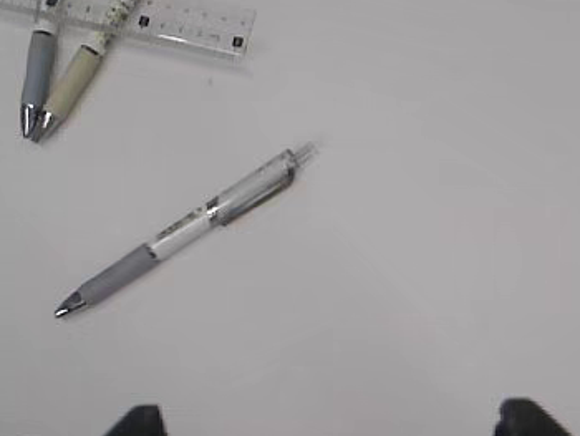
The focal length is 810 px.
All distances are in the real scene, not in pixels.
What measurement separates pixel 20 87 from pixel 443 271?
9.35 inches

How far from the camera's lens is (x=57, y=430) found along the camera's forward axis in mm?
392

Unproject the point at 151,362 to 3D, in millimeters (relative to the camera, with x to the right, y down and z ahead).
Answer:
(-67, 70, 395)

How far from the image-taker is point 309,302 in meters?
0.394

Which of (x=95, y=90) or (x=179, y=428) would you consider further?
(x=95, y=90)

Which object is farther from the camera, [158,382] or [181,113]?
[181,113]

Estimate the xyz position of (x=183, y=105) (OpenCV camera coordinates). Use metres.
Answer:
(-0.055, -0.058, 0.425)

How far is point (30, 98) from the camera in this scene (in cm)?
42.3

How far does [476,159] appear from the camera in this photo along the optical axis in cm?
40.2

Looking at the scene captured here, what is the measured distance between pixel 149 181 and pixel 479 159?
0.544 feet

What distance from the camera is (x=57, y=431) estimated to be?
0.392 m

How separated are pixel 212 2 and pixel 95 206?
123 mm

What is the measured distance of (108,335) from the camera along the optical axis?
1.312 feet

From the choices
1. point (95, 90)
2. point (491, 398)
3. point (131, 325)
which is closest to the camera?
point (491, 398)

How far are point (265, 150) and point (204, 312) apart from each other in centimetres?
8.7

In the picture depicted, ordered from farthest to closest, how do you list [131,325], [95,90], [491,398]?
[95,90] > [131,325] > [491,398]

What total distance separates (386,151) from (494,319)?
98 millimetres

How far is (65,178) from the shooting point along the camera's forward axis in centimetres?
42.2

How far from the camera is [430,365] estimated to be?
38.0 cm

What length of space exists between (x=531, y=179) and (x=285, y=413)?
6.49 inches

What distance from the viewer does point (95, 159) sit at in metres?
0.422

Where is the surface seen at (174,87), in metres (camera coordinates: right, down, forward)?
(-0.059, -0.067, 0.427)

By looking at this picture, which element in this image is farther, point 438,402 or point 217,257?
point 217,257
